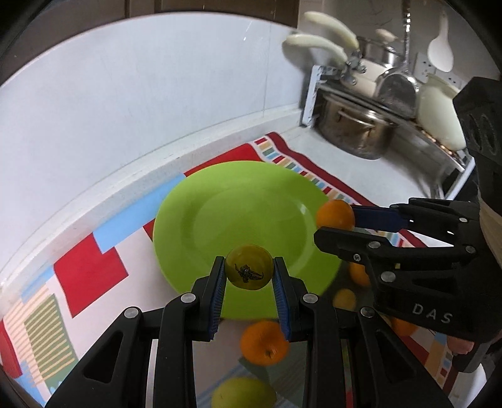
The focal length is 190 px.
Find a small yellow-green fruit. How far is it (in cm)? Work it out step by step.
Position in the image: (248, 267)
Opposite edges: (225, 270), (273, 265)
Apparent size = sqrt((273 - 225)^2 + (270 - 265)^2) = 48 px
Real size: about 2.9 cm
Distance from the camera = focal length * real size / apparent size = 190 * 2.9 / 48 = 11.5 cm
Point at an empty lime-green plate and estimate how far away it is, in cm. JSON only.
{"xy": [219, 203], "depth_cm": 25.1}
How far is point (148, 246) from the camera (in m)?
0.21
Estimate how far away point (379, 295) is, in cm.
6.1
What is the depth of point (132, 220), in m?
0.22
